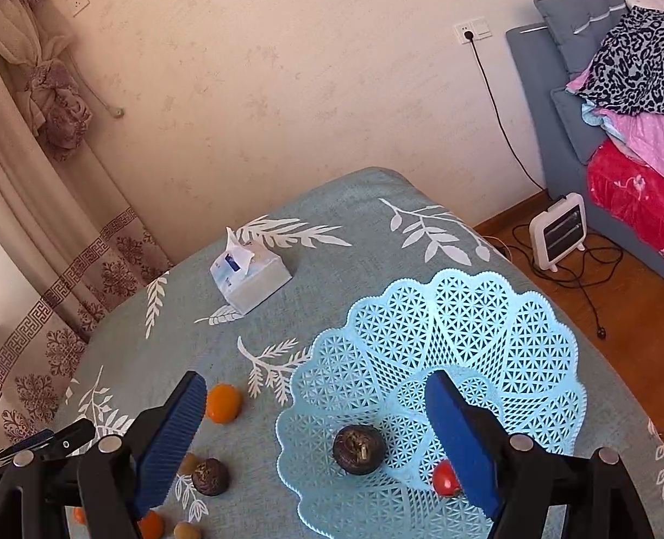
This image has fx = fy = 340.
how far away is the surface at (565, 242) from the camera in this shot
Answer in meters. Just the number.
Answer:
1.107
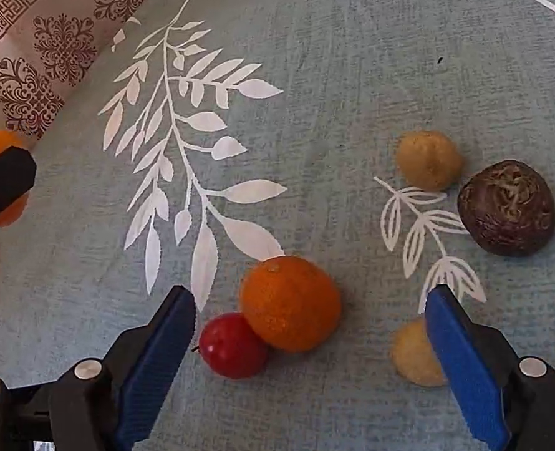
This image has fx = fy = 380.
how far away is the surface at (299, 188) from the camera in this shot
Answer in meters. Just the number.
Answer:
0.200
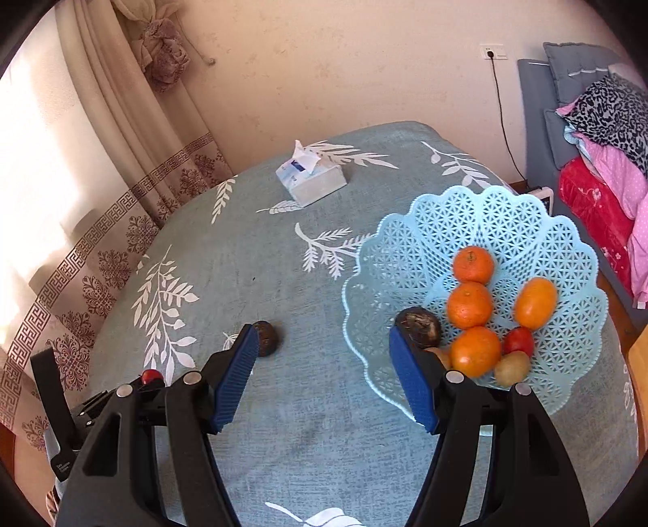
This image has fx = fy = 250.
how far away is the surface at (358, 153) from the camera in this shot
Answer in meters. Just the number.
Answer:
0.484
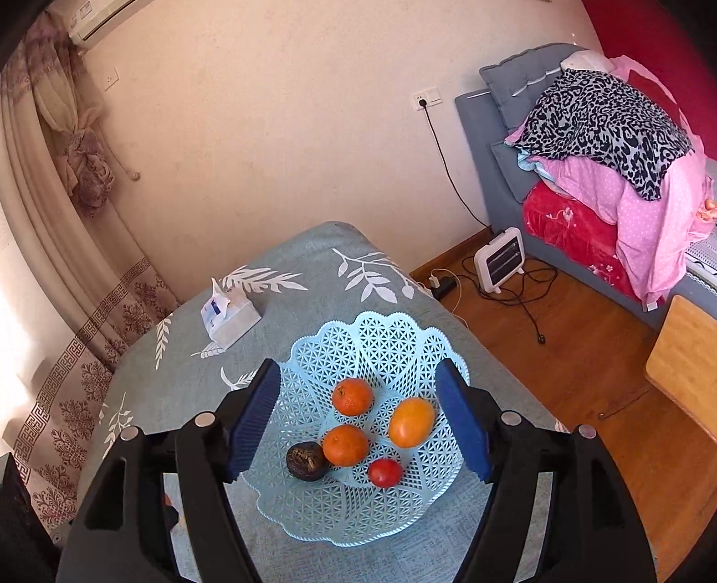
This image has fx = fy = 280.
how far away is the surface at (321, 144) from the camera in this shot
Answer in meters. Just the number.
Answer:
1.104
